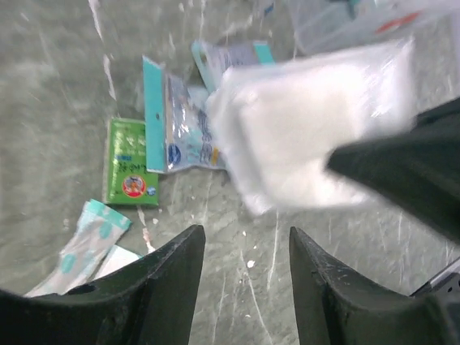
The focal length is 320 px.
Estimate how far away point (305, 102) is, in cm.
15.4
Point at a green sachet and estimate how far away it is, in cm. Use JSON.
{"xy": [128, 184], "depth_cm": 21.0}
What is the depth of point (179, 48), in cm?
25.8
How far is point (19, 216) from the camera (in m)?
0.192
